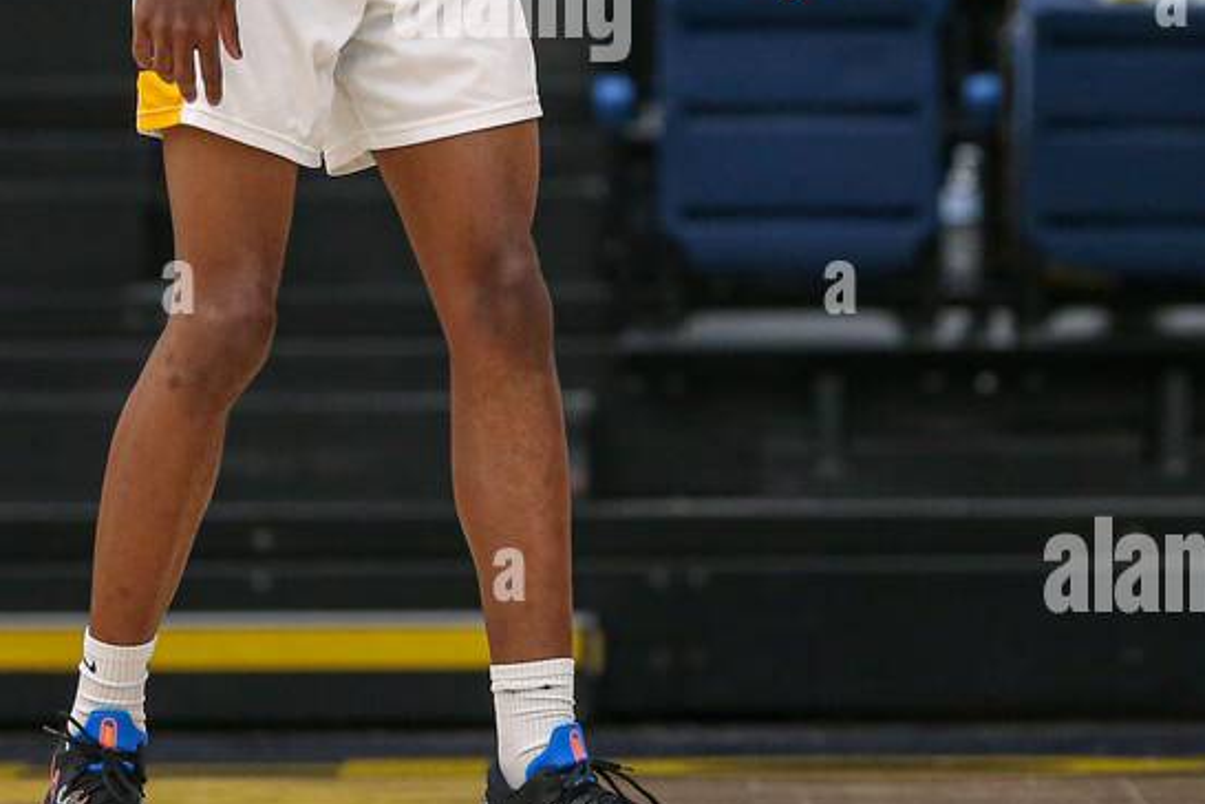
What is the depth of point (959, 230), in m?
7.53
